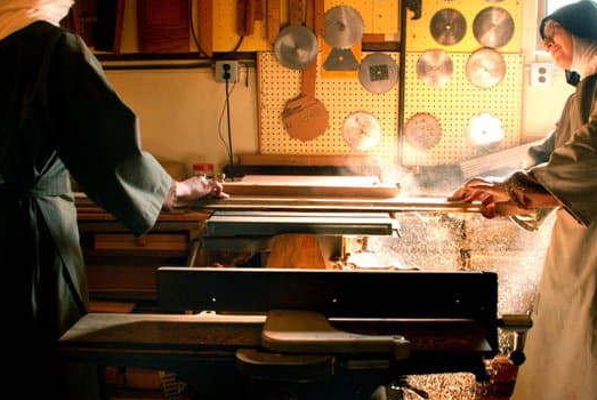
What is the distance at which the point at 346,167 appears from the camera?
3264 millimetres

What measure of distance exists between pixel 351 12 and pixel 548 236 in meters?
1.42

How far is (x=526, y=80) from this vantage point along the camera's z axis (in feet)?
10.5

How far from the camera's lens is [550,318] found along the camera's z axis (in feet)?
6.43

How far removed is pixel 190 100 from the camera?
11.1 ft

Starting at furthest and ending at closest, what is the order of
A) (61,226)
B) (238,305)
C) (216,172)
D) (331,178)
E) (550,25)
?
(216,172) → (331,178) → (550,25) → (61,226) → (238,305)

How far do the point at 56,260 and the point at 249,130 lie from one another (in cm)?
183

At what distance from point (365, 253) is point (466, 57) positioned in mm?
1184

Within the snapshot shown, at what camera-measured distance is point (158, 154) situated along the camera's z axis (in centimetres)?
346

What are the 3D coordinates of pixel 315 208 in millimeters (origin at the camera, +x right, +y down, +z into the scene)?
(47, 23, 1777)

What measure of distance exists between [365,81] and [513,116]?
746mm

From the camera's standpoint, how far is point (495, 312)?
1.29 m

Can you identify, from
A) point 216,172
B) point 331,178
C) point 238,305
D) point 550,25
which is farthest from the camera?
point 216,172

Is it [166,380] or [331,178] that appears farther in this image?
[331,178]

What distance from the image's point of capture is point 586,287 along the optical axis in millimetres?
1847

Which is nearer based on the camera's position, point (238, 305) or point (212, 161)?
point (238, 305)

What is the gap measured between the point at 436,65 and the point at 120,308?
1853 mm

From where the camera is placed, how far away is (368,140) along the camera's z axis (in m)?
3.27

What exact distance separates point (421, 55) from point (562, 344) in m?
1.73

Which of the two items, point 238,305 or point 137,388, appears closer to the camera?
point 238,305

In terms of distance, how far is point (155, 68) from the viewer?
3375 mm

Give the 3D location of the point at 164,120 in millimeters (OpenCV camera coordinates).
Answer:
(-671, -399, 3421)

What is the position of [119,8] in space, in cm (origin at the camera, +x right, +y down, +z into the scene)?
(-85, -91, 329)
